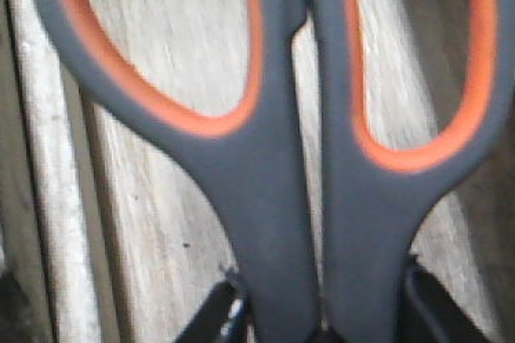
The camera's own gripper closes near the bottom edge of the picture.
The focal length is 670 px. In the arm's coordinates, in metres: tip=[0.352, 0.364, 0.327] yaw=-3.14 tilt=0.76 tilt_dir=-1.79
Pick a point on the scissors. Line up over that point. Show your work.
Scissors: pixel (276, 229)
Going straight down, the gripper lands at: (324, 329)
Offset right in the picture ≈ -0.011 m
Offset up in the picture ≈ 0.012 m
Picture right, in the arm's axes = (cos(yaw), sin(yaw)) = (cos(-3.14), sin(-3.14)) = (-1.000, -0.002)
Picture up, in the arm's axes = (-sin(yaw), cos(yaw)) = (0.002, -1.000)
Move = offset right × picture right + offset up × picture up = -0.011 × (-1.000, -0.002) + 0.012 × (0.002, -1.000) = (0.011, -0.012) m
New position = tip + move = (0.352, 0.364) + (0.011, -0.012) = (0.363, 0.352) m
Length of the move = √(0.011² + (-0.012)²) = 0.016 m
Already lined up (within 0.02 m)? 0.016 < 0.02, so yes
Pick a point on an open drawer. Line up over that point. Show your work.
Open drawer: pixel (170, 10)
Going straight down, the gripper lands at: (324, 329)
Offset right in the picture ≈ -0.032 m
Offset up in the picture ≈ 0.108 m
Picture right, in the arm's axes = (cos(yaw), sin(yaw)) = (cos(-3.14), sin(-3.14)) = (-1.000, -0.002)
Picture up, in the arm's axes = (-sin(yaw), cos(yaw)) = (0.002, -1.000)
Move = offset right × picture right + offset up × picture up = -0.032 × (-1.000, -0.002) + 0.108 × (0.002, -1.000) = (0.032, -0.108) m
New position = tip + move = (0.352, 0.364) + (0.032, -0.108) = (0.384, 0.256) m
Length of the move = √(0.032² + (-0.108)²) = 0.113 m
Already lined up (within 0.02 m)? 0.113 ≥ 0.02, so no
